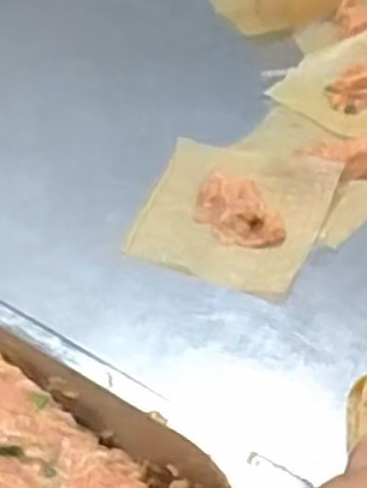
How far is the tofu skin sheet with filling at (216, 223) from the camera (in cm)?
56.5
